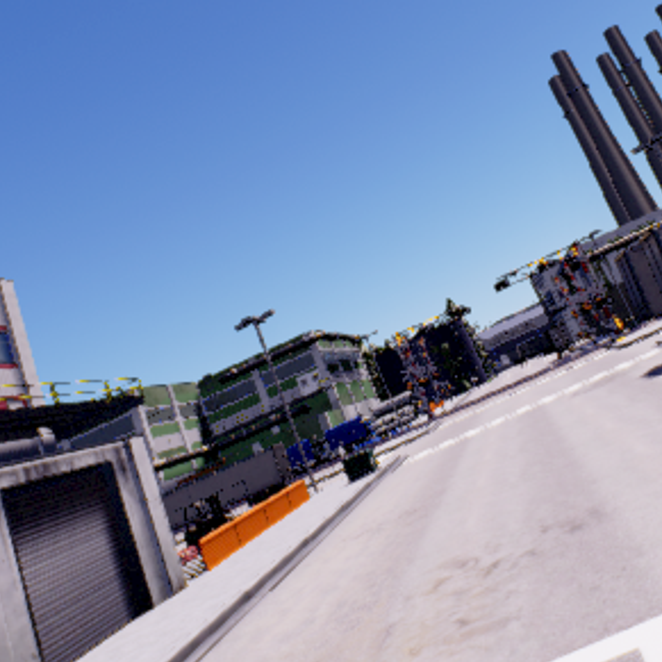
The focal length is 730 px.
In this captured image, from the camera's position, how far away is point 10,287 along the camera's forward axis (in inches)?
1436

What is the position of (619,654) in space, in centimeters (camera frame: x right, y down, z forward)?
(258, 275, 690)

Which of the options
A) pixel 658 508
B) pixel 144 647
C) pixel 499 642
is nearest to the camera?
pixel 499 642

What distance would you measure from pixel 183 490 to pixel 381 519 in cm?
4306

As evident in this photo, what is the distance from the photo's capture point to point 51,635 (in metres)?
20.0

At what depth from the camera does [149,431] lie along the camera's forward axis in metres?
81.2

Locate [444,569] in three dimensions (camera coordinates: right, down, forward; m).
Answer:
(1.96, 3.78, 12.94)

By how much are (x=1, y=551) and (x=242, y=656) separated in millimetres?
7852

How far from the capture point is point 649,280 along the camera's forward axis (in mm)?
27553

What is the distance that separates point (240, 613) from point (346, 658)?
7.36 meters

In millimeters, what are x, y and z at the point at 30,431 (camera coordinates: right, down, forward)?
(-12792, 3874, 34571)

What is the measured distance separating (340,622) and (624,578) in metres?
5.60

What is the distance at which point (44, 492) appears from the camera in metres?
21.5

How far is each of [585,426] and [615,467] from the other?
7.56 metres

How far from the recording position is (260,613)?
1693cm

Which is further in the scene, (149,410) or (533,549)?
(149,410)

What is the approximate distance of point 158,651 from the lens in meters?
16.4

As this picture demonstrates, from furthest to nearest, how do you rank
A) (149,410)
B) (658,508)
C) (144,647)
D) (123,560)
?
1. (149,410)
2. (123,560)
3. (144,647)
4. (658,508)

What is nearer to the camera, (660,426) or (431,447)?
(660,426)

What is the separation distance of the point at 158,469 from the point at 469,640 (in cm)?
7307

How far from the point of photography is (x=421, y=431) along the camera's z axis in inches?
2274

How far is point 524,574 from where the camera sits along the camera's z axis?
10552 mm

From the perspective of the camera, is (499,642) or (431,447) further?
(431,447)
